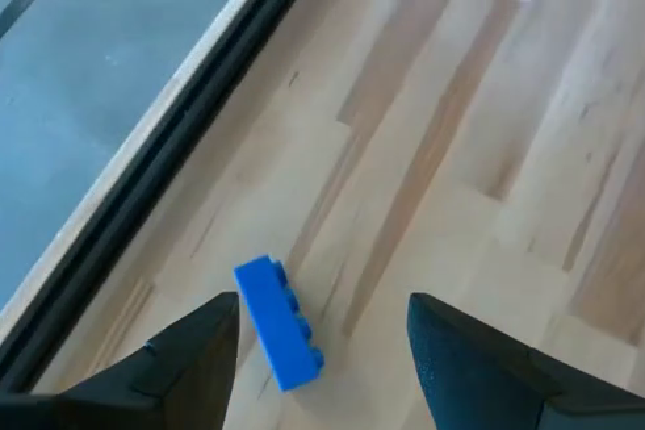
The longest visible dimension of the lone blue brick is 6.4 cm.
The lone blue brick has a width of 2.2 cm.
